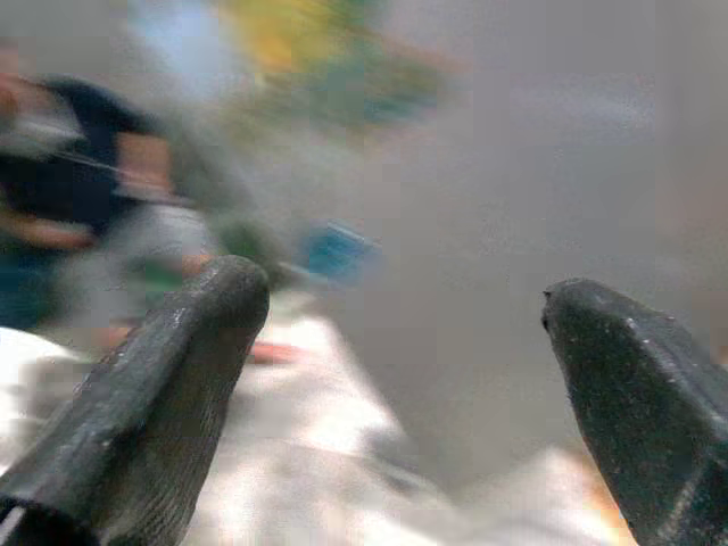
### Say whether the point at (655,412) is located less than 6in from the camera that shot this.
Yes.

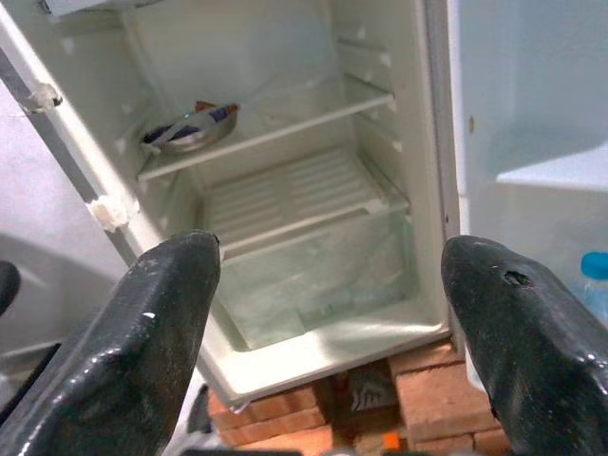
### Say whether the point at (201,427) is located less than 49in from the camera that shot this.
Yes.

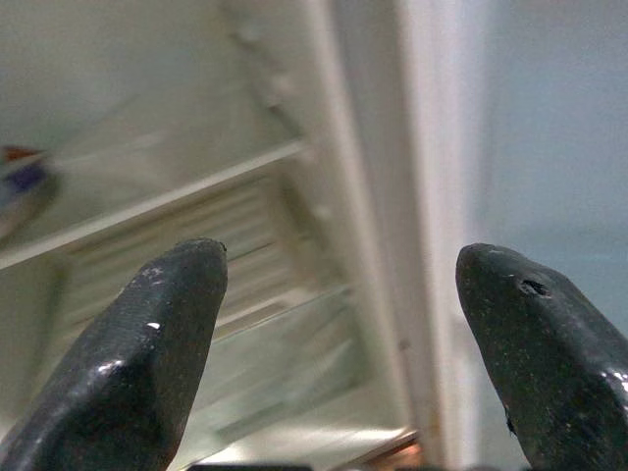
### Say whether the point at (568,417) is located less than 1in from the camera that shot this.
No.

